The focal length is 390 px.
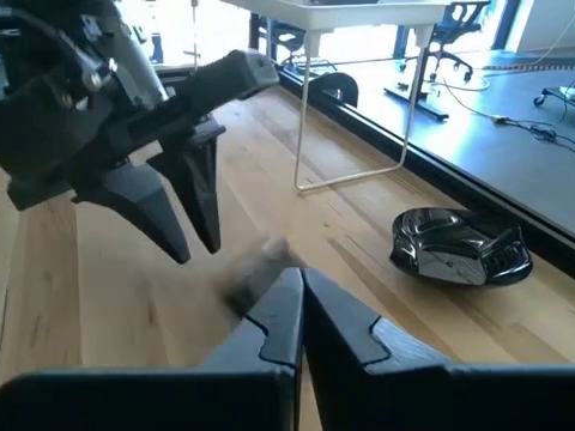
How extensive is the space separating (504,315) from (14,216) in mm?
376

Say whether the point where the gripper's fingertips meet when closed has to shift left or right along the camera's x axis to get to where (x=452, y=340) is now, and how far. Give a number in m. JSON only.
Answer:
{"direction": "right", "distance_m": 0.091}

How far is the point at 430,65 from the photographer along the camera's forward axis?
372.8 centimetres

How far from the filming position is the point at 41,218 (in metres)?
0.31

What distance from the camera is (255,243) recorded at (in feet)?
0.98

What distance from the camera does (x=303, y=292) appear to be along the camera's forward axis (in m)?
0.09

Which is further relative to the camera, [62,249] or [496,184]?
[496,184]

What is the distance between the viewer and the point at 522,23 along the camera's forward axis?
13.392 feet

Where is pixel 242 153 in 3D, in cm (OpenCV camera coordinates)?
(-5.0, -6.8, 42.8)

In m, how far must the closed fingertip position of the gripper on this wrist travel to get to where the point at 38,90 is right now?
0.13

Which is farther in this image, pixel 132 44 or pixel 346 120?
pixel 346 120

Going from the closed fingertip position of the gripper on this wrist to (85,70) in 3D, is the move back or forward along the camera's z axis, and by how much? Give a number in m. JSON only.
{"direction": "forward", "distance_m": 0.064}

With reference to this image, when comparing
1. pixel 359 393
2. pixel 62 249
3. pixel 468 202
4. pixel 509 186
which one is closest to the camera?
pixel 359 393

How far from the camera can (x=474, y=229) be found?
0.29 metres

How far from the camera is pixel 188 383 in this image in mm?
33

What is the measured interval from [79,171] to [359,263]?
19.6cm

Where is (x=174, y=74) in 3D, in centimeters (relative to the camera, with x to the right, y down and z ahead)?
(-18.1, -22.4, 61.1)

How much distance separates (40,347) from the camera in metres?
0.21

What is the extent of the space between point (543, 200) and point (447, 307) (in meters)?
2.24

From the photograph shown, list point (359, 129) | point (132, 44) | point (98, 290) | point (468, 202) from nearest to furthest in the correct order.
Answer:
1. point (132, 44)
2. point (98, 290)
3. point (468, 202)
4. point (359, 129)

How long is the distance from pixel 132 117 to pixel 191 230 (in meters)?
0.12

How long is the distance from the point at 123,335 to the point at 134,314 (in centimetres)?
1.7

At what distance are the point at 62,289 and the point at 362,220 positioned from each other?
231 millimetres

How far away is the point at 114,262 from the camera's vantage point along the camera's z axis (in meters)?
0.27

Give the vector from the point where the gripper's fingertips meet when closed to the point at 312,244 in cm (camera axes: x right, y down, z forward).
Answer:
(1.3, 0.3, 19.1)

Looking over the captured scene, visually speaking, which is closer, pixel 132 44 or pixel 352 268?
pixel 132 44

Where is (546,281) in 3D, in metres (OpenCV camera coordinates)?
(0.183, 0.047, 0.279)
